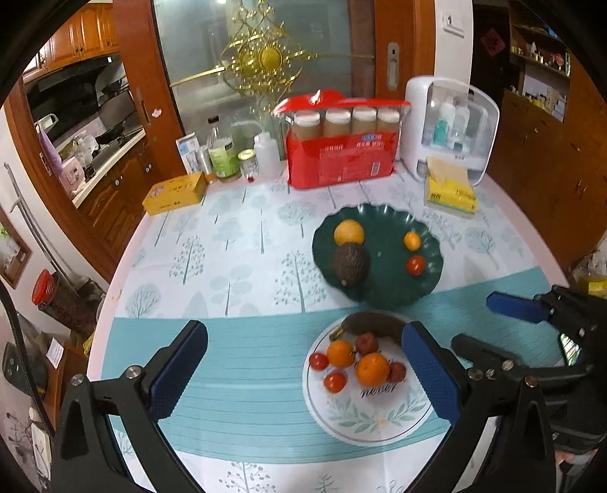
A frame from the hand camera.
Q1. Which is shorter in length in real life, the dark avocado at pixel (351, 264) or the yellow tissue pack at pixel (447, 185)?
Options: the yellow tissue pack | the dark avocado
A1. the dark avocado

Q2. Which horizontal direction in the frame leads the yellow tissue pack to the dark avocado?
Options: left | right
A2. left

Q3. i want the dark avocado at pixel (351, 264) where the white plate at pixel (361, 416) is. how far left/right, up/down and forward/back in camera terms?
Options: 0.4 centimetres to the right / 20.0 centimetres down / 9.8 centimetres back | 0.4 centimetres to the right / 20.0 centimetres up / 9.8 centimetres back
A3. 0.4 centimetres to the right / 20.0 centimetres down / 9.8 centimetres back

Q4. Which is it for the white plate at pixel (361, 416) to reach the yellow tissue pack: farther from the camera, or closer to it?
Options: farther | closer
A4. farther

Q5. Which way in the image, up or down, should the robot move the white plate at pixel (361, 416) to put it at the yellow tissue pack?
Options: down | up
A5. up

